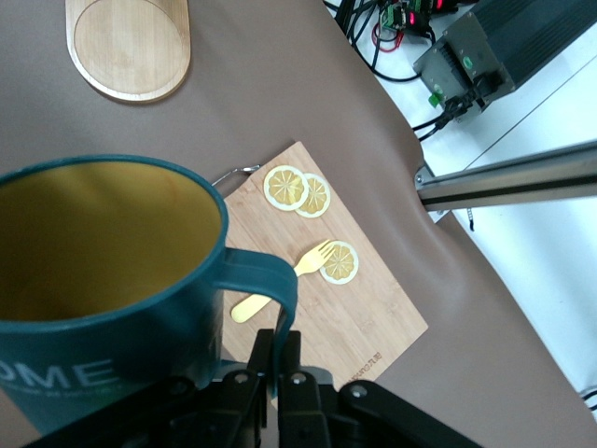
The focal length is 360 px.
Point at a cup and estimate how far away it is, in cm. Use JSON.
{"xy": [117, 263], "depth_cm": 15.5}
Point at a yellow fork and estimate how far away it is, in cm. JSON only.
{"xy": [312, 261], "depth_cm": 47.1}
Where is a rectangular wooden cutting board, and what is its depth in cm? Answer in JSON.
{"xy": [359, 324], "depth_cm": 50.1}
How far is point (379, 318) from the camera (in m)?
0.510
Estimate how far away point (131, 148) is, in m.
0.439
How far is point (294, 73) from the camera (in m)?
0.498
